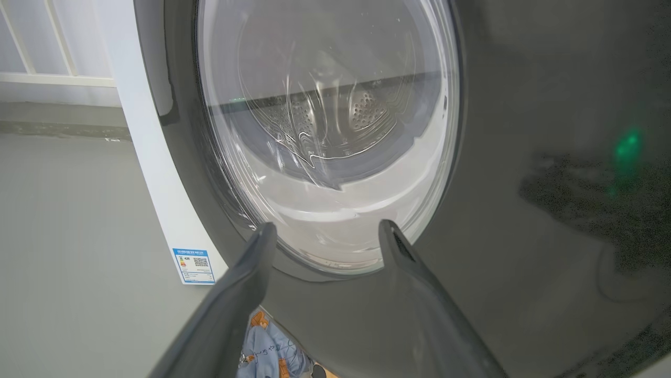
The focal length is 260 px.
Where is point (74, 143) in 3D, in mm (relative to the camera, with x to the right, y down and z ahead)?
(-1132, -184, 1067)

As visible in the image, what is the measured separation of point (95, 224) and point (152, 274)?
0.285 metres

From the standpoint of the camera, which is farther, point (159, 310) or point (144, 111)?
point (159, 310)

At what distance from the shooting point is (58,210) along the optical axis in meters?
0.716

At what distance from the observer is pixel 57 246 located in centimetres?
61.1

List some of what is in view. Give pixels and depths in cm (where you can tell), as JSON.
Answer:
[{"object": "blue energy label", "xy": [194, 264], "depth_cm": 50.7}, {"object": "glass window", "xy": [327, 227]}]

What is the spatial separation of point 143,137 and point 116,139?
1043 mm

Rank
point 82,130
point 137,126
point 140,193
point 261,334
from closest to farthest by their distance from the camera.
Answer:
point 137,126 → point 261,334 → point 140,193 → point 82,130

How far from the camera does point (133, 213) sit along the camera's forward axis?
74.1 centimetres

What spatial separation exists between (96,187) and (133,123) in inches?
27.57

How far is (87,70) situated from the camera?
104.7cm

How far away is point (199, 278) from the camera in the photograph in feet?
1.739

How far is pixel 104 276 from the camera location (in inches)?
21.97

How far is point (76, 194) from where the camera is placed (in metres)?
0.787

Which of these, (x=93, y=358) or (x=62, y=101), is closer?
(x=93, y=358)

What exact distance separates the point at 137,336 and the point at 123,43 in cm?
49.6

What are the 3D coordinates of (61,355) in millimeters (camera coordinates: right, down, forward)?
(-481, 297, 417)

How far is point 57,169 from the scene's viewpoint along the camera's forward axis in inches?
35.15
